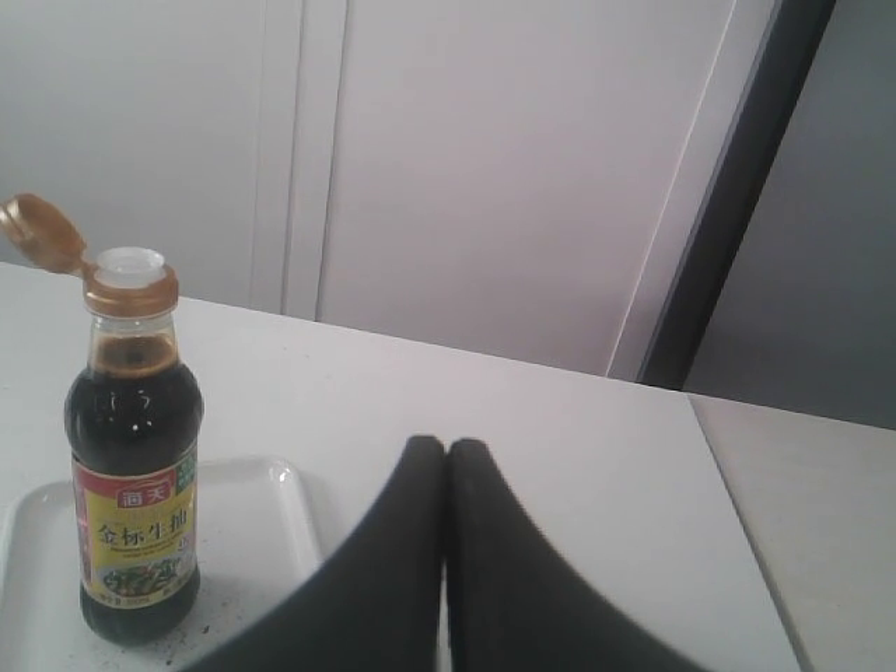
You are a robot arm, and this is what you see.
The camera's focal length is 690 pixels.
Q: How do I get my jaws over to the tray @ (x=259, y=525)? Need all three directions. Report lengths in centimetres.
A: Your fingertips get to the tray @ (x=259, y=525) if you move the hand 13.2 cm left, 25.6 cm down and 31.9 cm forward.
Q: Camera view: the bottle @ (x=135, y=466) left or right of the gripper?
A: To reach the bottle @ (x=135, y=466), the hand has to go left.
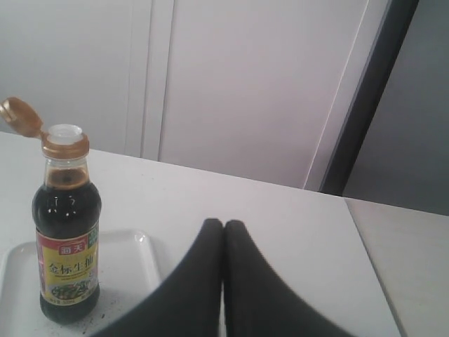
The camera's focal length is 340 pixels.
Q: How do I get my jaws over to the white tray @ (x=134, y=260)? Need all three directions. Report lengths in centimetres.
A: Your fingertips get to the white tray @ (x=134, y=260) if you move the hand 12.8 cm left, 25.6 cm down and 32.7 cm forward.
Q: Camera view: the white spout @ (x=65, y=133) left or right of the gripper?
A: To reach the white spout @ (x=65, y=133), the hand has to go left.
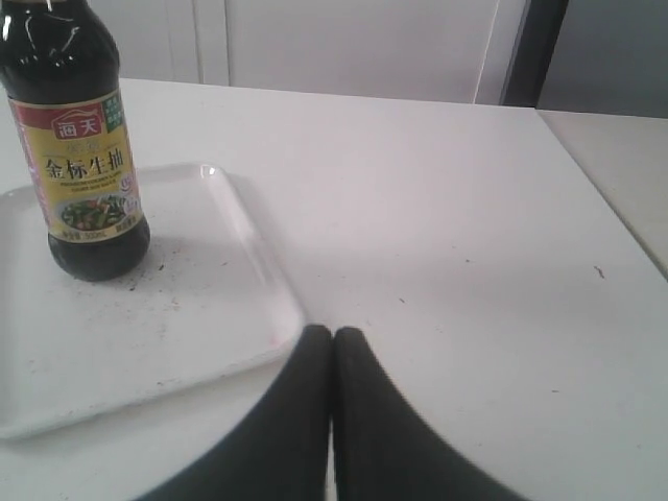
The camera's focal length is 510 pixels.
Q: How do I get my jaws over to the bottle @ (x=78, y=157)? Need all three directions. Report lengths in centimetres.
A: Your fingertips get to the bottle @ (x=78, y=157) if you move the hand 15.3 cm left, 0.1 cm up and 21.5 cm forward.
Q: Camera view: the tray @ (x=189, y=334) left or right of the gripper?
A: To reach the tray @ (x=189, y=334), the hand has to go left.
